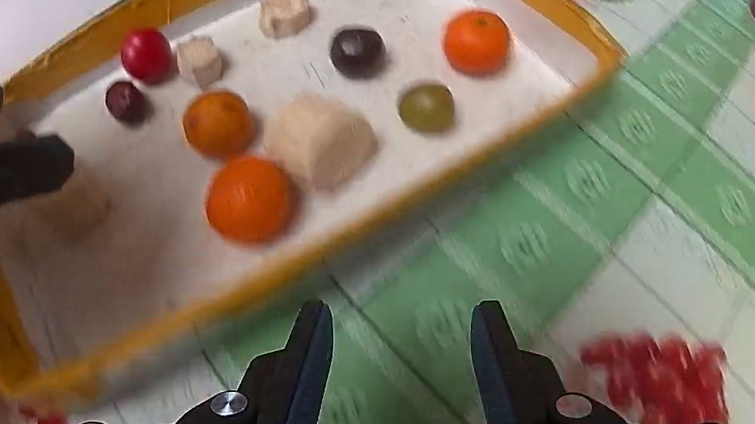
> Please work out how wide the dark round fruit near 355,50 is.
2.7 cm, roughly.
